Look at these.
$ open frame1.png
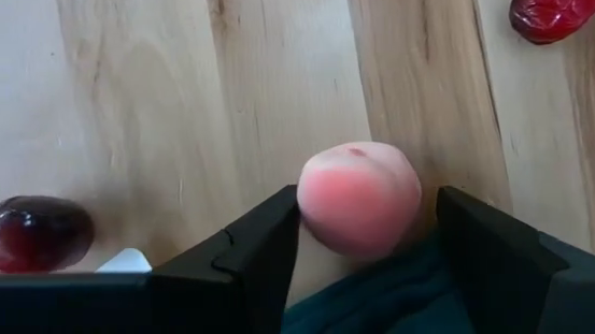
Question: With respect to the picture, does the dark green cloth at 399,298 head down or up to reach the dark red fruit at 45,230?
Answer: up

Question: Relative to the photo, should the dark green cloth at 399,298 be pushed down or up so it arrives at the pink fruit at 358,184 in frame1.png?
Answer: up

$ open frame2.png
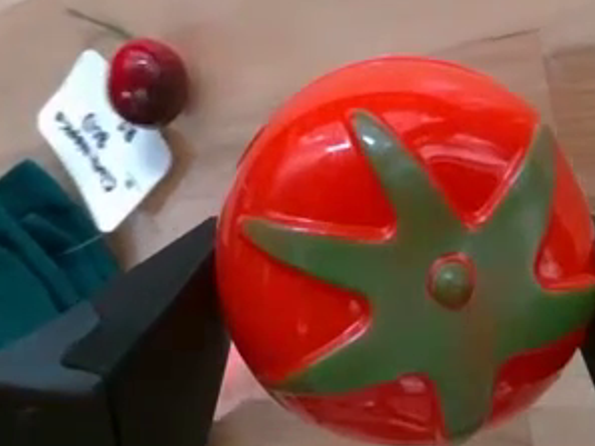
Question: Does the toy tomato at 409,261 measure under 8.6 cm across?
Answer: Yes.

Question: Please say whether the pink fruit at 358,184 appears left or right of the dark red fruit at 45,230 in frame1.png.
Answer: right

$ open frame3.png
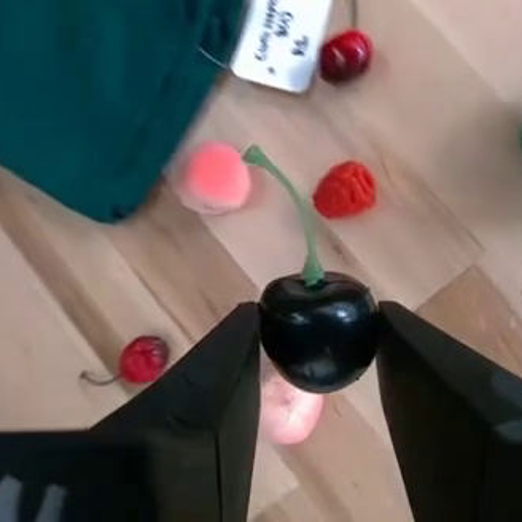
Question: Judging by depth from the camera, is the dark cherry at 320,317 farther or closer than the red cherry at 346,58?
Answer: closer

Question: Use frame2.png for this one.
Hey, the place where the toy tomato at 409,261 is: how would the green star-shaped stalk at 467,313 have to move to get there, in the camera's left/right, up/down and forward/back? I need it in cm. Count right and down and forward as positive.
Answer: -0.7, -0.6, -0.1

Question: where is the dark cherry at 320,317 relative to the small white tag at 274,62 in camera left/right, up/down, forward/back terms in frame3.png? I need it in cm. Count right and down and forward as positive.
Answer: 0.9, 9.3, -13.5

